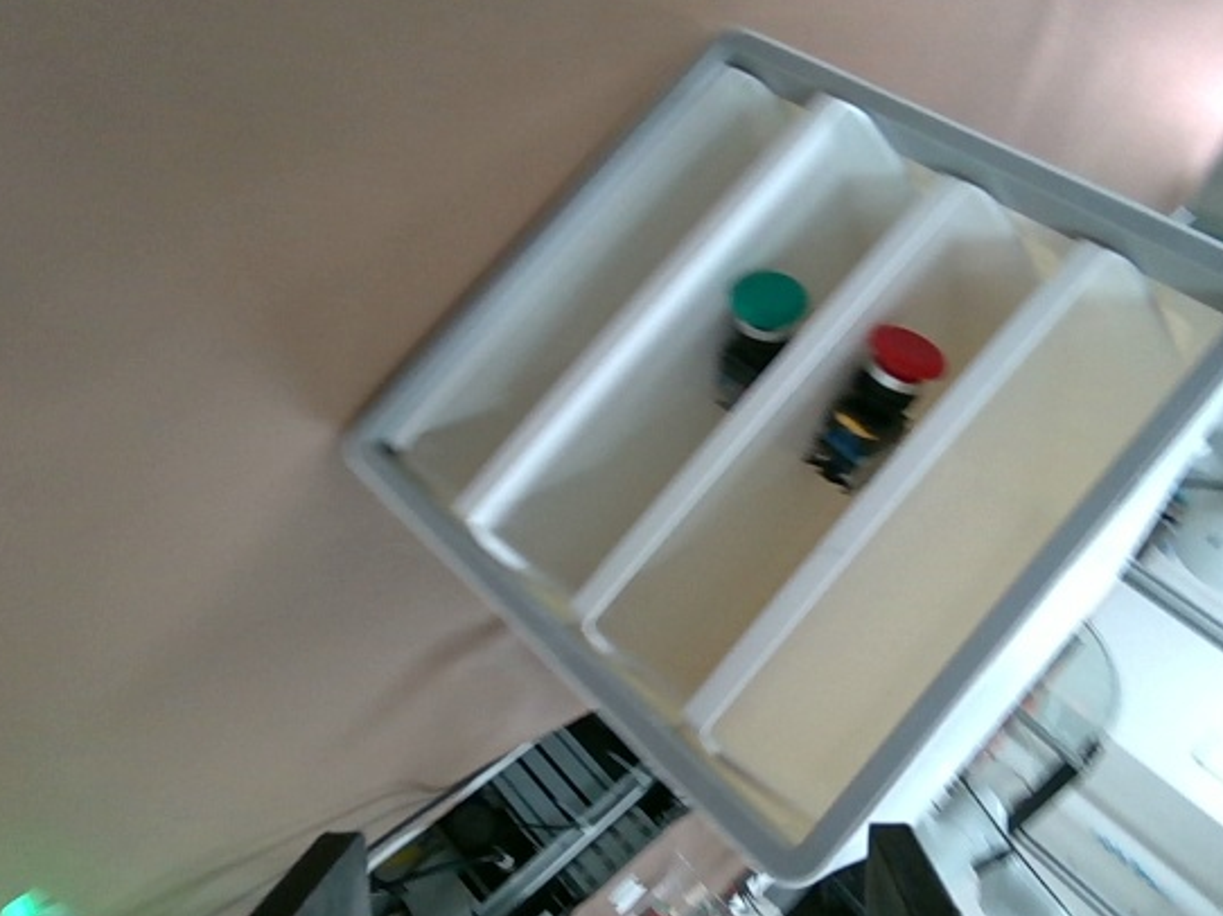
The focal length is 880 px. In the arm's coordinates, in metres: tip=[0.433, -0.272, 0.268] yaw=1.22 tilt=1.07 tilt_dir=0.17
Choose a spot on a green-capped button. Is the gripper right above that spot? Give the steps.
Green-capped button: pixel (752, 335)
Where the gripper would land: (75, 208)
Offset right in the picture ≈ 0.215 m
Offset up in the picture ≈ -0.119 m
Picture right, in the arm's axes = (cos(yaw), sin(yaw)) = (cos(1.22), sin(1.22)) = (0.344, 0.939)
Picture up, in the arm's axes = (-sin(yaw), cos(yaw)) = (-0.939, 0.344)
Move = offset right · picture right + offset up · picture up = 0.215 · (0.344, 0.939) + (-0.119) · (-0.939, 0.344) = (0.186, 0.161) m
Target = tip + move = (0.433, -0.272) + (0.186, 0.161) = (0.619, -0.111) m
Length of the move = √(0.186² + 0.161²) = 0.246 m
Lined up (within 0.02 m)? 0.246 ≥ 0.02, so no
